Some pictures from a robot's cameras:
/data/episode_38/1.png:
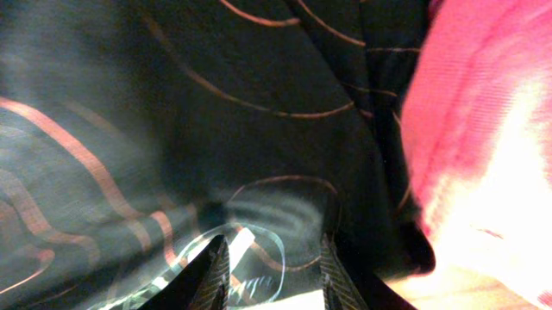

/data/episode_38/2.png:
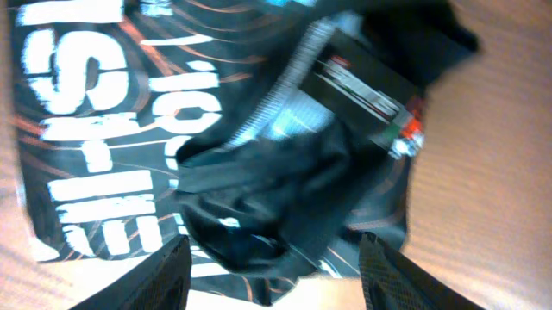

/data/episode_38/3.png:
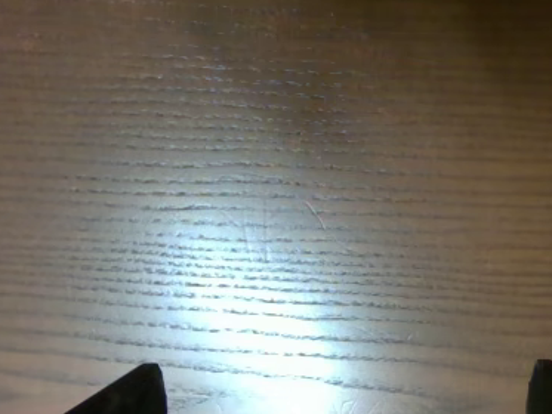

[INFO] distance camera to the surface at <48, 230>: 18 centimetres.
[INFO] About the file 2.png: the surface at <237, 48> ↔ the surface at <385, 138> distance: 9 centimetres.
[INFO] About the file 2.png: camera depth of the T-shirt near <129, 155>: 16 centimetres.
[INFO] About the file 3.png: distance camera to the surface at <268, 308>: 18 centimetres.
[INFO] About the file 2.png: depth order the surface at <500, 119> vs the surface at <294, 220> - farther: The surface at <500, 119>.
